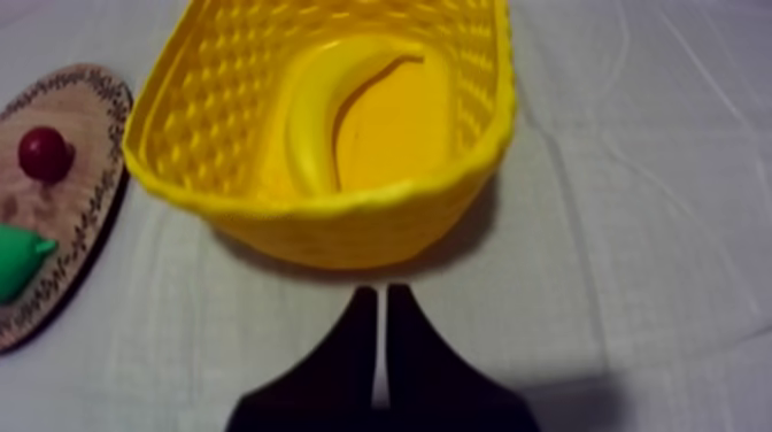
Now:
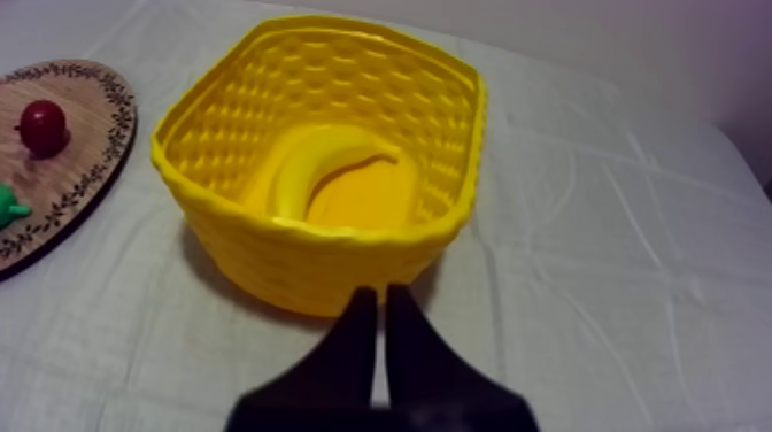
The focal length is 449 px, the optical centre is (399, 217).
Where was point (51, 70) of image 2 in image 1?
[39, 90]
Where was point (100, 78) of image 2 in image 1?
[86, 78]
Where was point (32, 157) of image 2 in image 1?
[45, 186]
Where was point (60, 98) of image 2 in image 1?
[54, 114]
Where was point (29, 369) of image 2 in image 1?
[101, 405]
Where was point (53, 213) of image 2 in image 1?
[77, 237]
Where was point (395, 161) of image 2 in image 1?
[421, 59]
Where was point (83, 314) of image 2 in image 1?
[134, 333]
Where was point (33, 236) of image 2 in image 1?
[66, 268]
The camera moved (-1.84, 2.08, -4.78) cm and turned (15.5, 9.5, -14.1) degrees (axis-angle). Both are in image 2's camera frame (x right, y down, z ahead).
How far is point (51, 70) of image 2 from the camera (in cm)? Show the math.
In image 1: (39, 90)
Lens distortion: too large to triangulate
Depth by eye ≈ 38.2 cm
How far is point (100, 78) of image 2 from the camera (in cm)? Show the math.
In image 1: (86, 78)
Lens distortion: too large to triangulate
Depth by eye ≈ 38.3 cm
